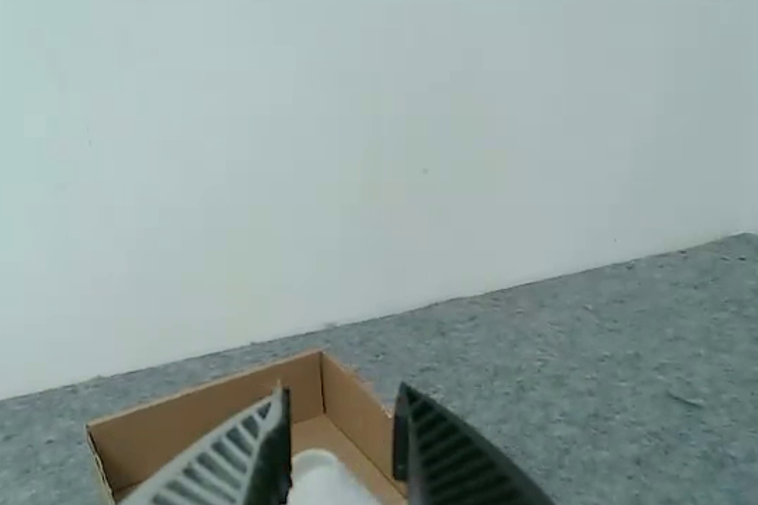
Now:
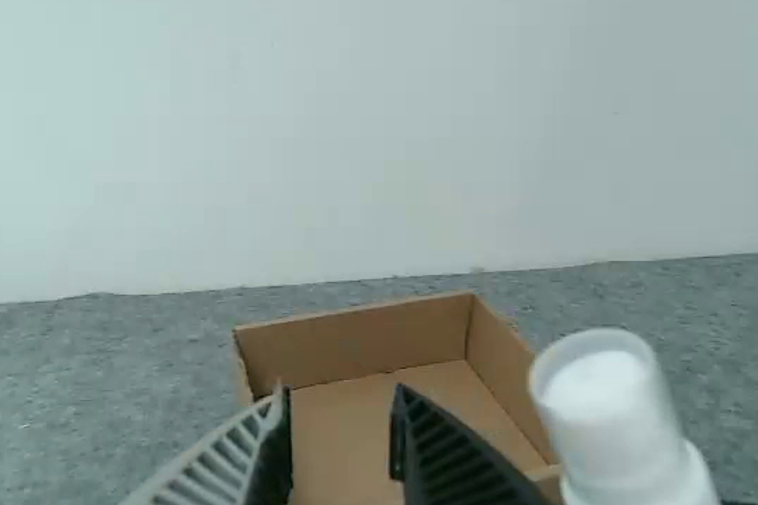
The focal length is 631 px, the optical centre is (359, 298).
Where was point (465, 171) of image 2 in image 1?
[304, 237]
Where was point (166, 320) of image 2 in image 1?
[18, 425]
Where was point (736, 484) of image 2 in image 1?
[568, 485]
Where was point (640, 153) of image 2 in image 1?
[455, 203]
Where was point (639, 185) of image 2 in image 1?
[459, 230]
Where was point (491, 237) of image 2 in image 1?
[339, 293]
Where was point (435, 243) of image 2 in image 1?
[288, 305]
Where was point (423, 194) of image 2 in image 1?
[268, 262]
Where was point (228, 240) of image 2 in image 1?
[77, 333]
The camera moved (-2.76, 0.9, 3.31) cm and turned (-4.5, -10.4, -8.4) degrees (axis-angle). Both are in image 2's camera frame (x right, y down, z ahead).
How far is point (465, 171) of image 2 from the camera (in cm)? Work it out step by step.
Same point in image 1: (304, 237)
Lens distortion: small
Corrected for the turn = (304, 237) rotated by (4.5, 10.4, 8.4) degrees = (432, 187)
Parallax in x = 432 - 465 = -33 px
Pixels from centre = 432 - 359 = 73 px
Depth = (focal length * move right - pixels from centre * move ahead) / parallax = (631 * (-2.76) - 73 * 3.31) / (-33) = (-1741.56 - 241.63) / (-33) = -1983.19 / (-33) = 60.1 cm
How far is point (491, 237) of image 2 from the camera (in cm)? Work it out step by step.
Same point in image 1: (339, 293)
Lens distortion: small
Corrected for the turn = (339, 293) rotated by (4.5, 10.4, 8.4) degrees = (459, 249)
Parallax in x = 459 - 491 = -32 px
Pixels from centre = 459 - 359 = 100 px
Depth = (focal length * move right - pixels from centre * move ahead) / parallax = (631 * (-2.76) - 100 * 3.31) / (-32) = (-1741.56 - 331) / (-32) = -2072.56 / (-32) = 64.8 cm
